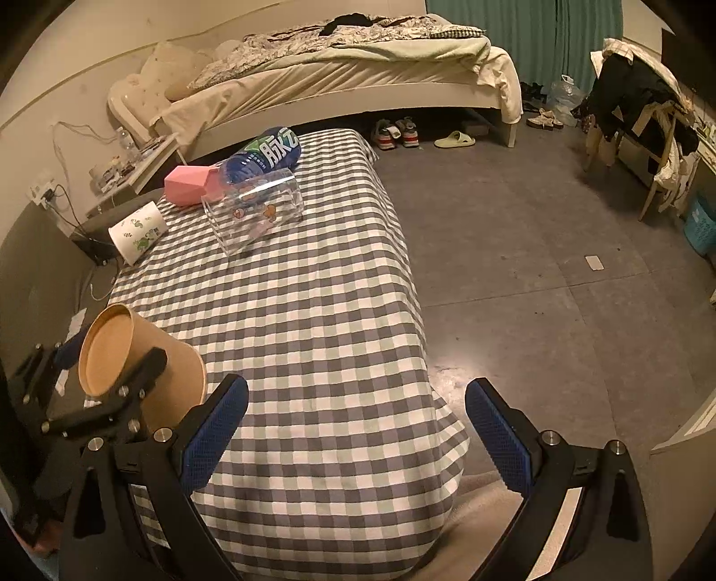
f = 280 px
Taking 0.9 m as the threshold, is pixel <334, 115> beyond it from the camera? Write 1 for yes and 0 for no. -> 1
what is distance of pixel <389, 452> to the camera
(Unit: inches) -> Around 6.1 in.
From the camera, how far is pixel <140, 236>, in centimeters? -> Around 28.5 cm.
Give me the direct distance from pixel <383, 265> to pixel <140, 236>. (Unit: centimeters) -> Around 32.9 cm.
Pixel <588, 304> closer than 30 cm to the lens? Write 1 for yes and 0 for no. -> 0
